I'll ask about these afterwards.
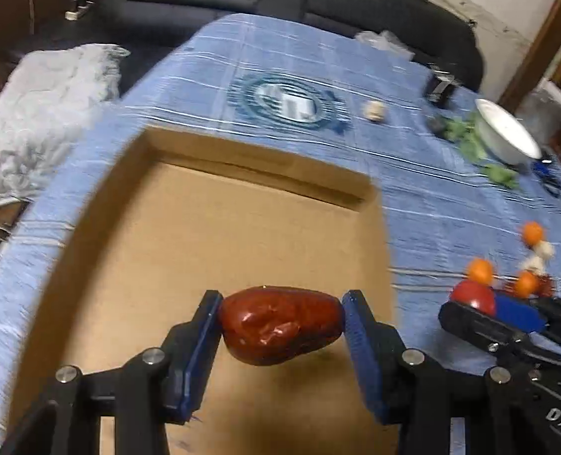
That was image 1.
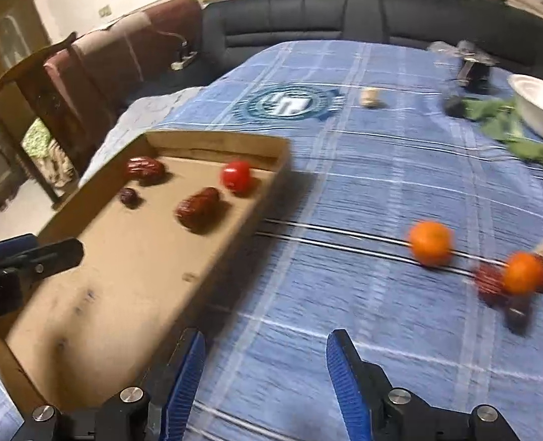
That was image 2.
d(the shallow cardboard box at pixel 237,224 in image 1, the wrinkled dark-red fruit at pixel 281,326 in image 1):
139 millimetres.
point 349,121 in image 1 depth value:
355 millimetres.
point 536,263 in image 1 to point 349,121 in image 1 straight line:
292 millimetres.
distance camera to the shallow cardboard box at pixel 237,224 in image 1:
227 millimetres.
